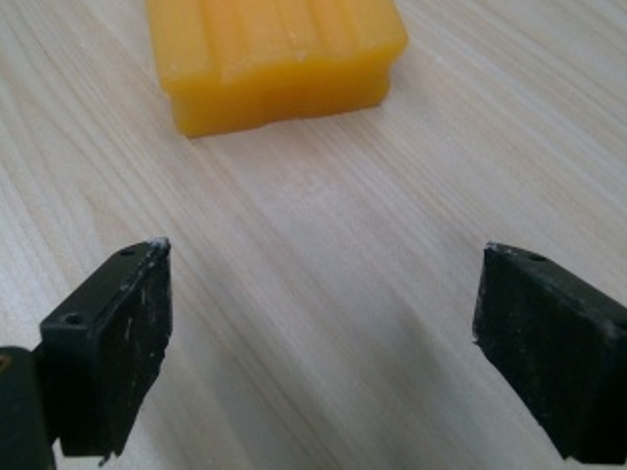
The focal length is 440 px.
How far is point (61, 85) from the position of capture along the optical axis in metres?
0.14

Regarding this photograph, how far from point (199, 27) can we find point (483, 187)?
0.326ft

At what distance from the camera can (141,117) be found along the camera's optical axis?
143 millimetres

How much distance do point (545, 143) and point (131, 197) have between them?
5.40 inches

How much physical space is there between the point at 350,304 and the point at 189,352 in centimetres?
4.7

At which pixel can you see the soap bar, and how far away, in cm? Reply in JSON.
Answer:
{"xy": [278, 53], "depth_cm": 12.0}

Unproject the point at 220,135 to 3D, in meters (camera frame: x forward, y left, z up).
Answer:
(0.143, 0.031, 0.033)

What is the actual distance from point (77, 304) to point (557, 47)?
0.18m

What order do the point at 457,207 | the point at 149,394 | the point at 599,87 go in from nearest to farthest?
the point at 149,394 → the point at 457,207 → the point at 599,87

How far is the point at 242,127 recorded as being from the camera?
142 millimetres

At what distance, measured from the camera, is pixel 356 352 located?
122mm

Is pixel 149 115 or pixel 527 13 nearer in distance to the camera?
pixel 149 115

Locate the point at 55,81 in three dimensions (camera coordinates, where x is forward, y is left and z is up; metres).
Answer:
(0.146, 0.091, 0.054)

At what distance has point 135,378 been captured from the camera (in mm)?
73

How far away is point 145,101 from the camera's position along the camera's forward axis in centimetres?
14.5

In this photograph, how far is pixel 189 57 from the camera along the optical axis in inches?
4.58

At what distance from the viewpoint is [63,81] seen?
5.75 inches

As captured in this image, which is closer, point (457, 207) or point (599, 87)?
point (457, 207)
